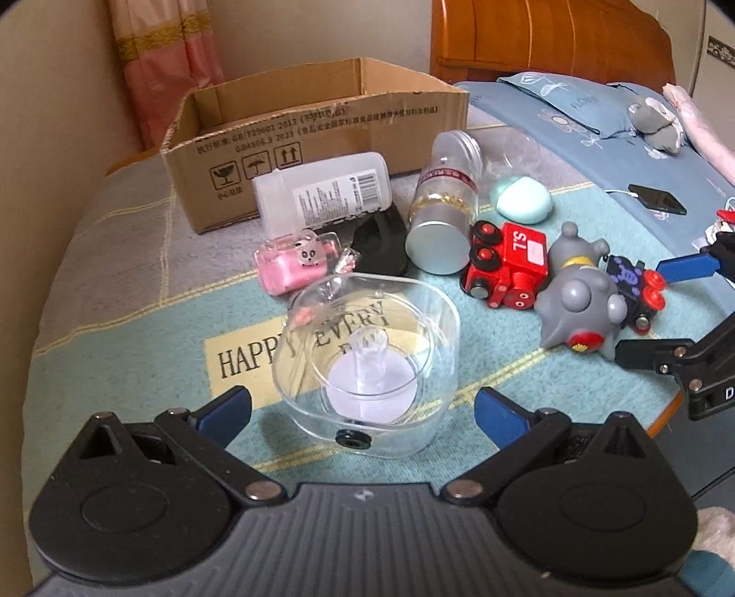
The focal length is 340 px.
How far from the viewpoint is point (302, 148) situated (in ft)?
0.765

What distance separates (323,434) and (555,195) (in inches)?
11.58

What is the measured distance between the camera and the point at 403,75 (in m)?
0.331

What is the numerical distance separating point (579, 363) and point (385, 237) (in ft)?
0.484

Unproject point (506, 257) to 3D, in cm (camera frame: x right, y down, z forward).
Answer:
(8.2, -2.9, 18.4)

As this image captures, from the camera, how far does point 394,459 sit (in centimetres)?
14.4

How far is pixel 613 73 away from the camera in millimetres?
985

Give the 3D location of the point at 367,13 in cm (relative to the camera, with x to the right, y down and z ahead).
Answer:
(1.1, -98.4, 82.8)

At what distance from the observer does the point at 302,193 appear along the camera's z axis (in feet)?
0.642

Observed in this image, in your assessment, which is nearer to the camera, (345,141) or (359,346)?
(359,346)

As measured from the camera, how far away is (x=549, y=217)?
25.6cm

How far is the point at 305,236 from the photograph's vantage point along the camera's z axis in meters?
0.200

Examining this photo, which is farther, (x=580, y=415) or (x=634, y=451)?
(x=580, y=415)

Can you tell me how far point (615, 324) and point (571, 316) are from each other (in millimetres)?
32

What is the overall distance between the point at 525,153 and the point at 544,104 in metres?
0.763

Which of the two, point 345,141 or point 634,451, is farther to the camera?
point 345,141

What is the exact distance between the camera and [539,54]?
2.919ft

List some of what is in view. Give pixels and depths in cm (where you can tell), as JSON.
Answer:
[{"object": "white matte cylindrical bottle", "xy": [322, 193], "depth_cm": 20.0}, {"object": "open corrugated cardboard box", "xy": [322, 138], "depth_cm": 23.4}, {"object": "red toy train", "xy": [510, 264], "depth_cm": 18.4}, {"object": "glossy pink box", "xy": [294, 264], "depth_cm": 19.6}, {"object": "smooth mint-green oval case", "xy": [522, 200], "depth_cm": 23.9}, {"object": "clear jar", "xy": [446, 211]}]
